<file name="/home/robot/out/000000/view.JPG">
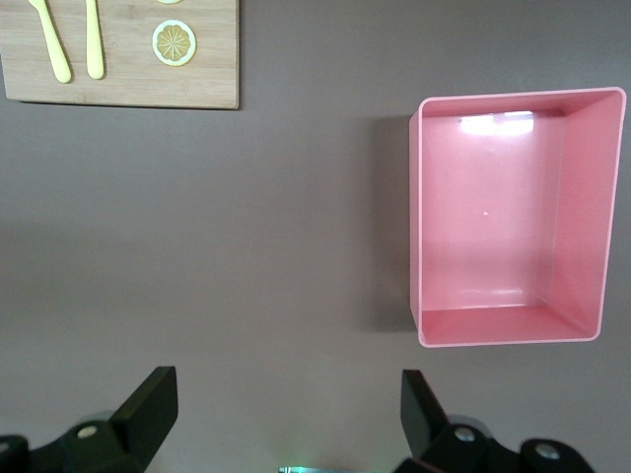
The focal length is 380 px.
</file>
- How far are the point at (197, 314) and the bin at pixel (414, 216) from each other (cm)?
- 37.4 centimeters
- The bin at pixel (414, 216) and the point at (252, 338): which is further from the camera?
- the point at (252, 338)
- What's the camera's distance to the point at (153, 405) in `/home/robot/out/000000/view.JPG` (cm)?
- 12.8 centimeters
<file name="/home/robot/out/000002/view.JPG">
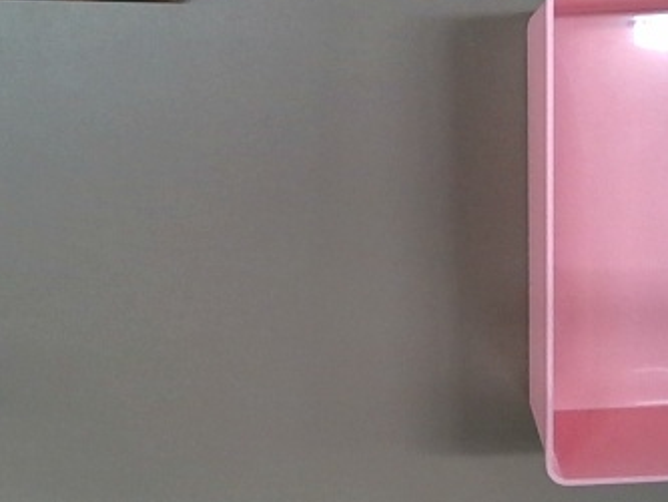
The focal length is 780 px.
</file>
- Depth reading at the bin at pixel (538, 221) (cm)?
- 51.7 centimeters
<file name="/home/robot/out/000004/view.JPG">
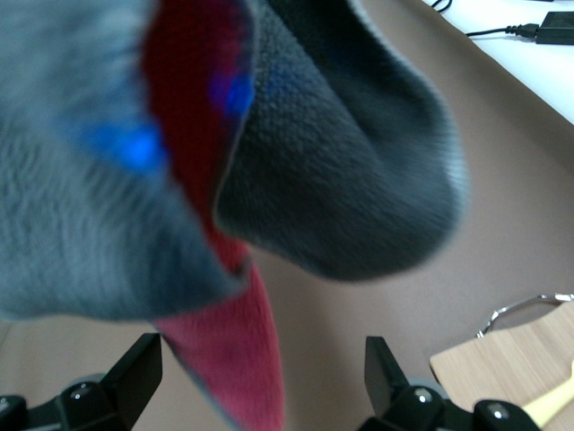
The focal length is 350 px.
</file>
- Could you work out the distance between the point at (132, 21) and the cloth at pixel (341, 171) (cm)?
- 7.8 centimeters
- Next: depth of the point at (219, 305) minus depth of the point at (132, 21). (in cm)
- 4.5 centimeters
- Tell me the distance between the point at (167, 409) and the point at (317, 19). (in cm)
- 52.9 centimeters
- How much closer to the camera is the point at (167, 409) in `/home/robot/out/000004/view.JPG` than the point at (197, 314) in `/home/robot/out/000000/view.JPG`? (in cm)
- 13.4 centimeters
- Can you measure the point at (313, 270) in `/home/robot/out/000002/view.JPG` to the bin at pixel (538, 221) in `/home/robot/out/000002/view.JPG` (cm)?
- 17.0 centimeters
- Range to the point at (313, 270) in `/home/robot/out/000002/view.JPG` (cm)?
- 58.5 centimeters
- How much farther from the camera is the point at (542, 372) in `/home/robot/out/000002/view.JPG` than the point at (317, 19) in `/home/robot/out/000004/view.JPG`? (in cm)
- 39.1 centimeters
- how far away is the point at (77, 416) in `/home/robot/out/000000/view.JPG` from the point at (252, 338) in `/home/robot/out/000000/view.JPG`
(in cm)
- 35.4 centimeters
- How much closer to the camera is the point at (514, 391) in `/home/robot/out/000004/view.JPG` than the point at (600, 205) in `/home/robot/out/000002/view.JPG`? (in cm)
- 20.7 centimeters
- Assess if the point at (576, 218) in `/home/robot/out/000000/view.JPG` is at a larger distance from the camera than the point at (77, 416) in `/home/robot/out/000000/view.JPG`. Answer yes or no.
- no
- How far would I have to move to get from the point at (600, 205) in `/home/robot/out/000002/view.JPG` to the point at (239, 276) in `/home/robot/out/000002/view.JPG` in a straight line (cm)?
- 27.3 centimeters
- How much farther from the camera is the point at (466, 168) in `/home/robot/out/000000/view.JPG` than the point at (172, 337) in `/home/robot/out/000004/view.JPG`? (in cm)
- 40.7 centimeters
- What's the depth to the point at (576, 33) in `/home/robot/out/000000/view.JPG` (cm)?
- 51.1 centimeters
